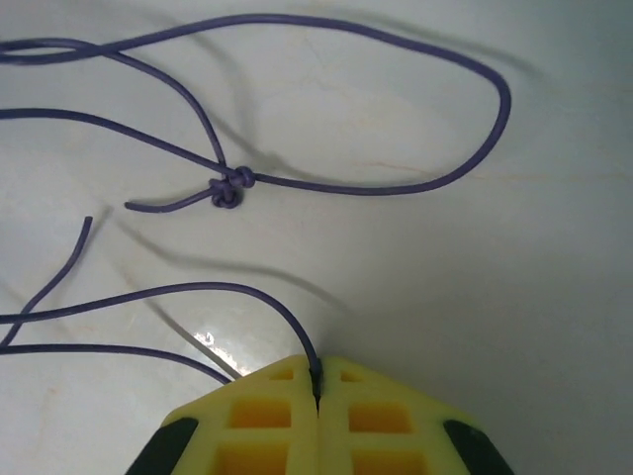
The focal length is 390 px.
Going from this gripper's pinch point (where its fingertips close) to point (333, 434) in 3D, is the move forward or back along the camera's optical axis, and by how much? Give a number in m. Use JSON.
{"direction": "back", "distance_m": 0.035}

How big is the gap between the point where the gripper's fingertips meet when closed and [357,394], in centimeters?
2.4

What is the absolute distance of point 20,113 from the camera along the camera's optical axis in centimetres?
11.5

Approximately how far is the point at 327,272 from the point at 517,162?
0.162 ft

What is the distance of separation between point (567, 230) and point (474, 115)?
32 millimetres

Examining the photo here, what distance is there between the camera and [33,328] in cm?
11.5

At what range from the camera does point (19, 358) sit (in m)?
0.12

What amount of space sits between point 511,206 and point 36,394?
0.460 ft

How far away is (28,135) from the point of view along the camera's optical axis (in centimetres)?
11.4

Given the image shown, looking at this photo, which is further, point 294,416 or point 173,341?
point 173,341

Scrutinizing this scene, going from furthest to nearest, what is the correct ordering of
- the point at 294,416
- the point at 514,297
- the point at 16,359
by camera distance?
the point at 16,359
the point at 514,297
the point at 294,416

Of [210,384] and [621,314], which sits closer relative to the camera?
[621,314]

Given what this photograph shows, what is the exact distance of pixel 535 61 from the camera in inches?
3.30

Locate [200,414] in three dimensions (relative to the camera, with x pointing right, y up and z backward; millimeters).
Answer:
(-19, -30, -65)

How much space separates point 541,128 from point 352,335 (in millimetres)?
63

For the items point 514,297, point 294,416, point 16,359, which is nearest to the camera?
point 294,416

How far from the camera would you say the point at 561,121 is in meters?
0.08

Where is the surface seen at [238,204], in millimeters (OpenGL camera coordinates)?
(-19, 8, -99)

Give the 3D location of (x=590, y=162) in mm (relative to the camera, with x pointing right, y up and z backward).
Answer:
(59, 16, -82)

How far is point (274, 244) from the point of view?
9.7 centimetres

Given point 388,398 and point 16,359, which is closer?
point 388,398

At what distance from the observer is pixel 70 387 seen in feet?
0.37

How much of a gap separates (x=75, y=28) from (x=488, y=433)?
0.15m

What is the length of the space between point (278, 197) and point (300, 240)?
0.040 feet

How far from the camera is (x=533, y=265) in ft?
0.28

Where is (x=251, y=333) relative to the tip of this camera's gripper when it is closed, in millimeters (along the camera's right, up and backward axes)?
(-17, 9, -5)

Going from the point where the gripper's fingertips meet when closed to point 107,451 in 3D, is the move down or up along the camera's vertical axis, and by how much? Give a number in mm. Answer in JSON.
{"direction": "down", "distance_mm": 27}
